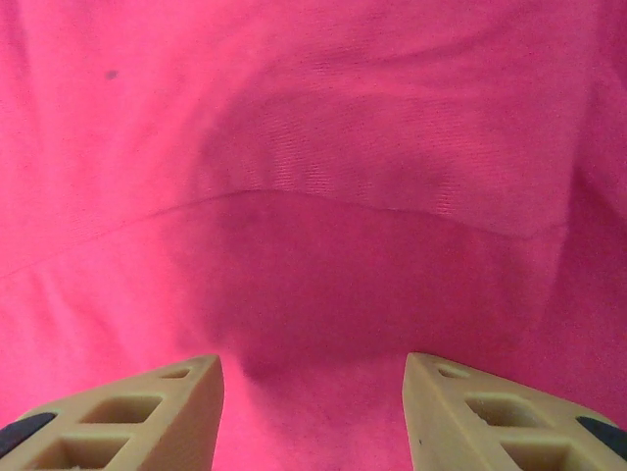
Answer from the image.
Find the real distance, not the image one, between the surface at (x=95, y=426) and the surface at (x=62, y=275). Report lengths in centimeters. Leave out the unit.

7.1

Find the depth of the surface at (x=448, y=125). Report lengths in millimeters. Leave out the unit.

81

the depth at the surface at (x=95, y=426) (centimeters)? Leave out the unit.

6.1

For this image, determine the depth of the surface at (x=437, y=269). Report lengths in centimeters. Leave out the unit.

9.0

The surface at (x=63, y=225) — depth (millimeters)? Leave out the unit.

112

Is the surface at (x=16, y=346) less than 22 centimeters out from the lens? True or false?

True

